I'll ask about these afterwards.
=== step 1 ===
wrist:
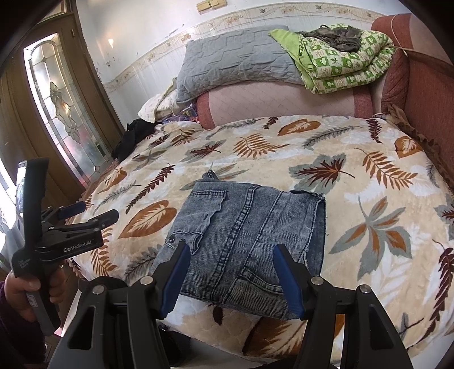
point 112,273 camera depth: 30.9 cm
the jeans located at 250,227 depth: 24.0 cm
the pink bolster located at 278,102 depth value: 60.1 cm
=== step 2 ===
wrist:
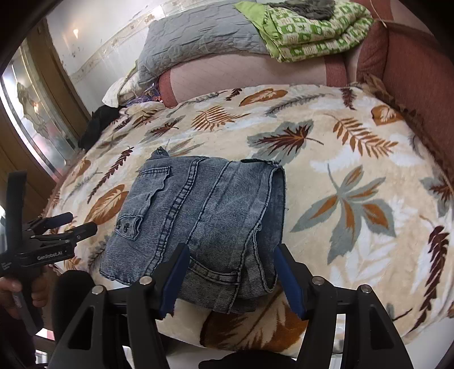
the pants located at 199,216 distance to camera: 19.7 cm
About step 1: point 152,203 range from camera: 43.2 cm
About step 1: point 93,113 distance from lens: 92.3 cm
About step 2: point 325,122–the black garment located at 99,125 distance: 102.0 cm
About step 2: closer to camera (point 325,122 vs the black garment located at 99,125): Point 325,122
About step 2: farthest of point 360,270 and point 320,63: Point 320,63
